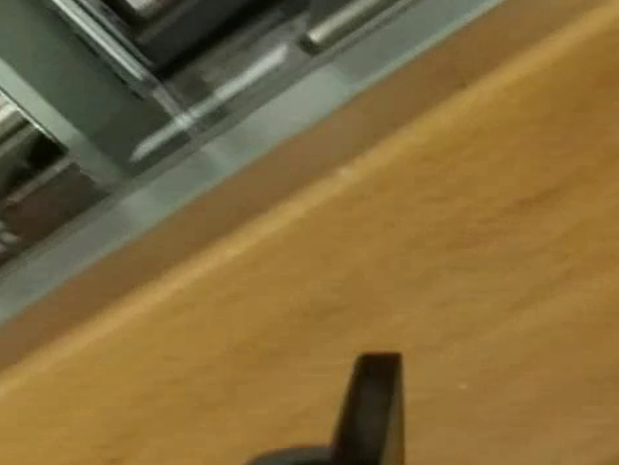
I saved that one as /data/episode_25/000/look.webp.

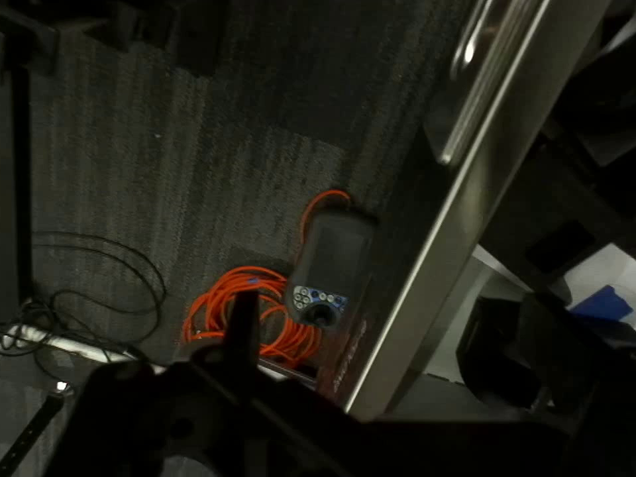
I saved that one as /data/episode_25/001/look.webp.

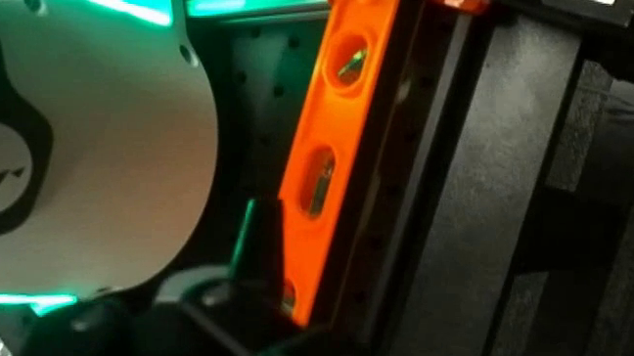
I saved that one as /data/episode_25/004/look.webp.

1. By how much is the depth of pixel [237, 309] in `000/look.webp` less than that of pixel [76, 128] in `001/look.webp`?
75.3 cm
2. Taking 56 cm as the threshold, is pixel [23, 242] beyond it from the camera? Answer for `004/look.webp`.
no
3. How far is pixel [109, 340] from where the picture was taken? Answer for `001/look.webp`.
around 127.6 cm
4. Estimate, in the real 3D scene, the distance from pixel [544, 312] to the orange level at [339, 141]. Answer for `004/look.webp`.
around 77.1 cm
